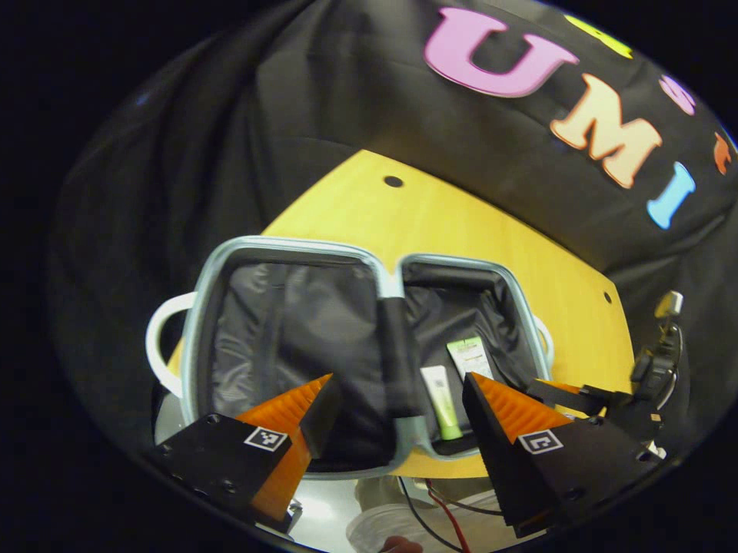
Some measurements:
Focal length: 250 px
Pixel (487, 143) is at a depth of 47.5 centimetres.
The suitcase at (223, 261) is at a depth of 26.8 centimetres.
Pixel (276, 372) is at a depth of 23.5 centimetres.
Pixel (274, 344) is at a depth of 25.3 centimetres.
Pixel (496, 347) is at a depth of 34.7 centimetres.
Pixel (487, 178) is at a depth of 56.6 centimetres.
